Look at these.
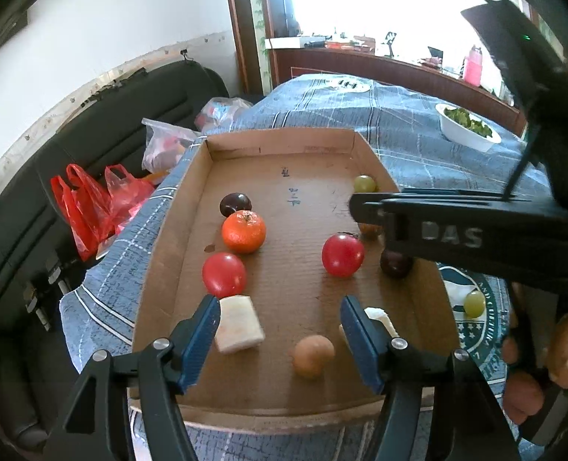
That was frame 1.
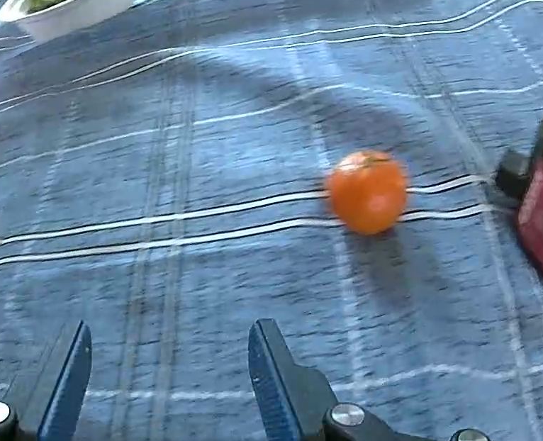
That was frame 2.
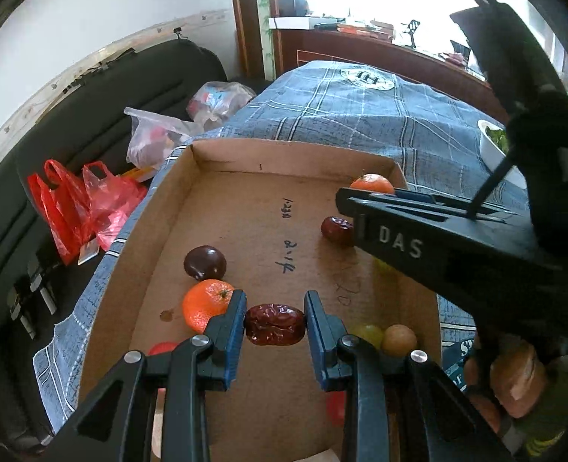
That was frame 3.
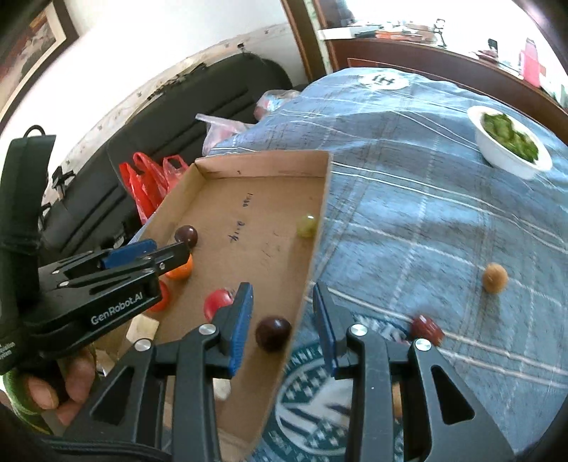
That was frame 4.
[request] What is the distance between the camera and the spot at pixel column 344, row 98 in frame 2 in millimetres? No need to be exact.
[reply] 225 mm
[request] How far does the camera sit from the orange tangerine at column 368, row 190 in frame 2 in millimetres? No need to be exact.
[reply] 164 mm
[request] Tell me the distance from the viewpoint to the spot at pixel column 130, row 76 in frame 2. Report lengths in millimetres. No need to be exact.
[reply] 281 mm
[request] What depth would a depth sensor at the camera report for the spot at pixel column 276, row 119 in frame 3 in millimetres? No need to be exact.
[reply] 255 mm
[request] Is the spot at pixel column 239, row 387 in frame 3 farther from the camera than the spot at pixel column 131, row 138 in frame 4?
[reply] no
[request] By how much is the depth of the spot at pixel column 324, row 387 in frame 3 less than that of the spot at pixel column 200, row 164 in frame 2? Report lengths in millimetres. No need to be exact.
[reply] 150 mm
